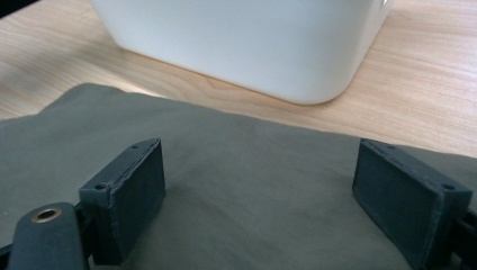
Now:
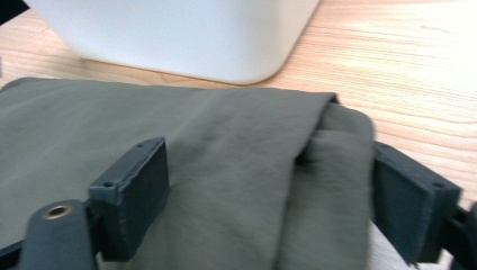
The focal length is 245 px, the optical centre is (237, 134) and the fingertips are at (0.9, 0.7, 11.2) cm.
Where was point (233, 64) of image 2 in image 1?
[292, 81]
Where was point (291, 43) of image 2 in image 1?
[357, 66]
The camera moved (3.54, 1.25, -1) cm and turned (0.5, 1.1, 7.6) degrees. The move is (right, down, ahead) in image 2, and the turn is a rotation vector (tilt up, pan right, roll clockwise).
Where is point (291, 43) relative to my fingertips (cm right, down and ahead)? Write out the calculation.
Same point in image 1: (357, 66)
Lens distortion: small
Without the rotation = (357, 66) rotated by (-0.5, -1.1, -7.6) degrees = (341, 54)
Disparity in x = 341 - 291 = 50 px
Pixels from centre = 341 - 237 = 104 px
Depth = (focal length * move right - pixels from centre * move ahead) / disparity = (245 * 3.54 - 104 * (-1)) / 50 = (867.3 - (-104)) / 50 = 971.3 / 50 = 19.4 cm
Right of the camera = (x - centre x) * depth / focal length = (291 - 237) * 19.4 / 245 = 4.3 cm
Down from the camera = (y - centre y) * depth / focal length = (43 - 134) * 19.4 / 245 = -7.2 cm
Offset = (right, down, depth) - fingertips = (4.3, -7.2, 19.4) - (0.9, 0.7, 11.2) = (3.4, -7.9, 8.2) cm
Would closing now pinch that exact spot? no
